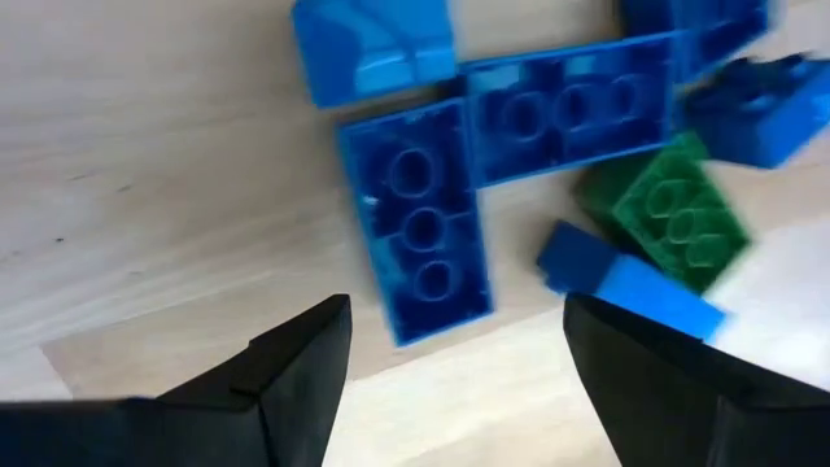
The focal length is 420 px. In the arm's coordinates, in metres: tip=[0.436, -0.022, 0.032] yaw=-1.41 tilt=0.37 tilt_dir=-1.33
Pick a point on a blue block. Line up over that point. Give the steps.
Blue block: pixel (405, 148)
Where the gripper would land: (442, 292)
Gap right in the image ≈ -0.010 m
Gap up in the image ≈ 0.040 m
Image right, in the arm's axes = (cos(yaw), sin(yaw)) = (cos(-1.41), sin(-1.41)) = (0.160, -0.987)
Image up, in the arm's axes = (-sin(yaw), cos(yaw)) = (0.987, 0.160)
Move = gap right * image right + gap up * image up = -0.010 * (0.160, -0.987) + 0.040 * (0.987, 0.160) = (0.038, 0.016) m
Target = tip + move = (0.436, -0.022) + (0.038, 0.016) = (0.474, -0.006) m
Length of the move = sqrt(0.038^2 + 0.016^2) = 0.041 m
Lined up to begin with (within 0.02 m)? 0.041 >= 0.02, so no
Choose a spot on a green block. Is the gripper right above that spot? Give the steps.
Green block: pixel (650, 195)
Where the gripper would land: (442, 292)
Gap right in the image ≈ 0.071 m
Gap up in the image ≈ 0.022 m
Image right, in the arm's axes = (cos(yaw), sin(yaw)) = (cos(-1.41), sin(-1.41)) = (0.160, -0.987)
Image up, in the arm's axes = (-sin(yaw), cos(yaw)) = (0.987, 0.160)
Move = gap right * image right + gap up * image up = 0.071 * (0.160, -0.987) + 0.022 * (0.987, 0.160) = (0.033, -0.067) m
Target = tip + move = (0.436, -0.022) + (0.033, -0.067) = (0.469, -0.089) m
Length of the move = sqrt(0.033^2 + (-0.067)^2) = 0.075 m
Lined up (within 0.02 m)? 0.075 >= 0.02, so no
